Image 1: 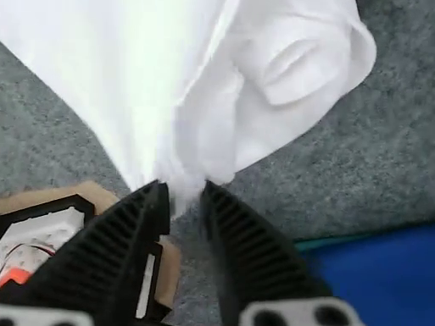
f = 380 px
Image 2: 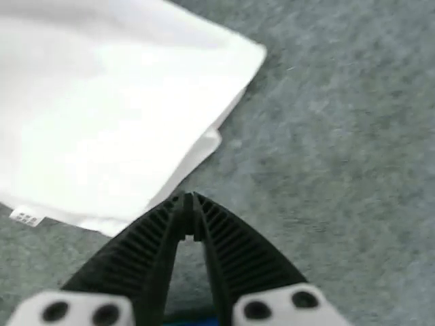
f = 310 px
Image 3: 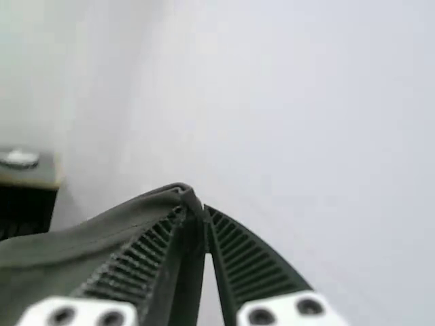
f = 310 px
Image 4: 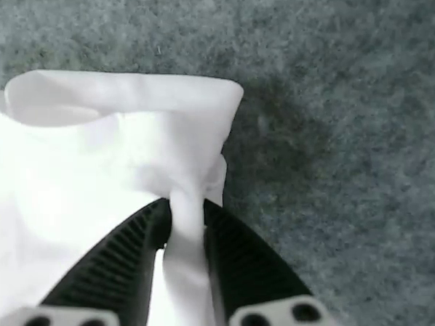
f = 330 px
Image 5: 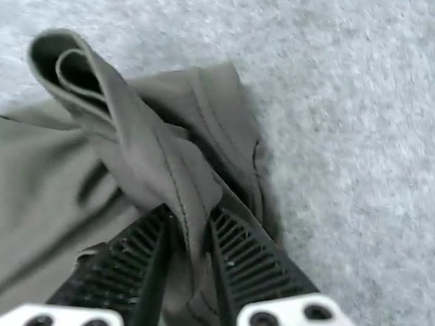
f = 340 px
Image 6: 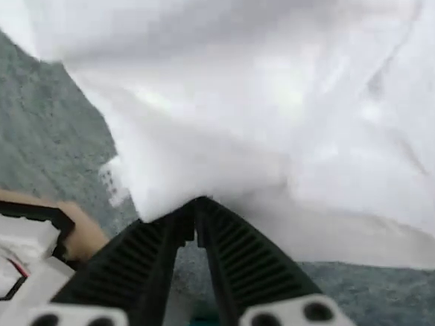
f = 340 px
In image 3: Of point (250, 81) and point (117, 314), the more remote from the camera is point (250, 81).
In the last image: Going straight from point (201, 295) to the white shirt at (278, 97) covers 5.1 in.
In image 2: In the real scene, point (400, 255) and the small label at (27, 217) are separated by 10.3 in, point to point.
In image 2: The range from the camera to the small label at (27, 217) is 7.3 in.
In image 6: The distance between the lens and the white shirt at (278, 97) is 4.8 in.
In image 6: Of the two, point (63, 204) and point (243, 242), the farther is point (63, 204).
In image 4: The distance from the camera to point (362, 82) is 4.4 in.
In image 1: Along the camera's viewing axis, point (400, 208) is 9.0 in out.
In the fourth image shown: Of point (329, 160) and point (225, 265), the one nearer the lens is point (225, 265).
